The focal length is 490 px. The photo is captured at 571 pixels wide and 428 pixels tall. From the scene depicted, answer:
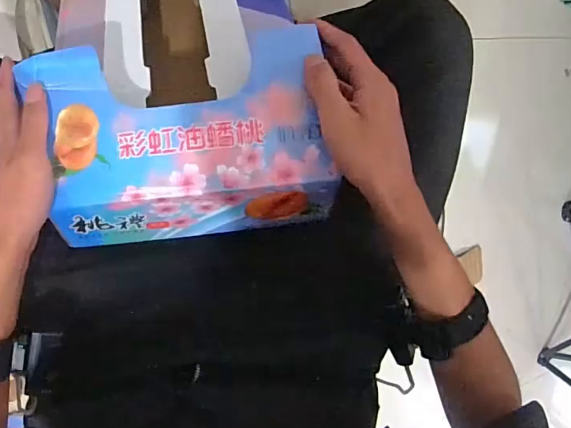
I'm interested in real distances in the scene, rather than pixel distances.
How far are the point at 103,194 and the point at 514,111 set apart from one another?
0.818 meters

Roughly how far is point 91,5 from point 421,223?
40.6cm

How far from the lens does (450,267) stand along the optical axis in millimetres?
369

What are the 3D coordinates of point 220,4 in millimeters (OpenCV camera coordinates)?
(-59, -216, 470)

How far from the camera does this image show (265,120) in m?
0.383

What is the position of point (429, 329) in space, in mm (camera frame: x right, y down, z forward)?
(124, 94, 388)

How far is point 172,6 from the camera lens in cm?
59.6

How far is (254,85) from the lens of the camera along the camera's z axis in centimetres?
38.3

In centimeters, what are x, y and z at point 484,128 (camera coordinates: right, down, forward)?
(38.9, -15.3, 86.9)

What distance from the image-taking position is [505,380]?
1.264ft

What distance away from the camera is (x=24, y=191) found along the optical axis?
323 mm

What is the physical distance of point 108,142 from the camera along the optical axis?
14.19 inches

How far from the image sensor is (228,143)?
37.5 cm

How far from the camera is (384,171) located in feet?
1.173
